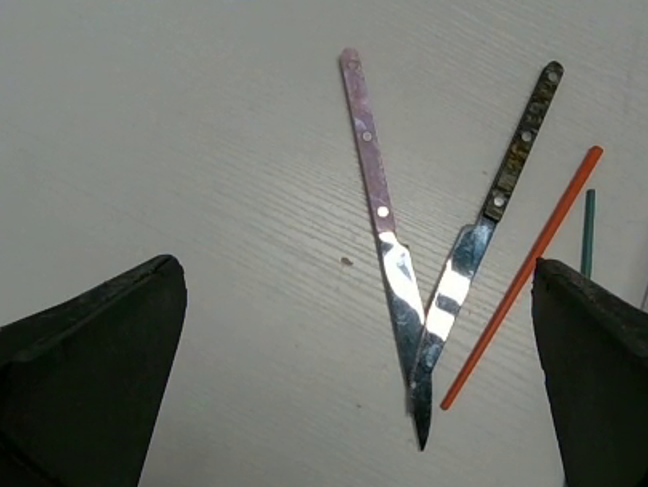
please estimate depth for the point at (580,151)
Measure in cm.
around 38.5 centimetres

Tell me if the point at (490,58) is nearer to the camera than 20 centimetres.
no

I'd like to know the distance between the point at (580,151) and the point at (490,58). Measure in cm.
around 8.3 centimetres

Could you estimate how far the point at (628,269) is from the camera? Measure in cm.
around 37.4 centimetres

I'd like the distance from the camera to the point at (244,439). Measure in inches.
around 13.5 inches

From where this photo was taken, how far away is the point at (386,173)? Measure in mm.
around 373 millimetres

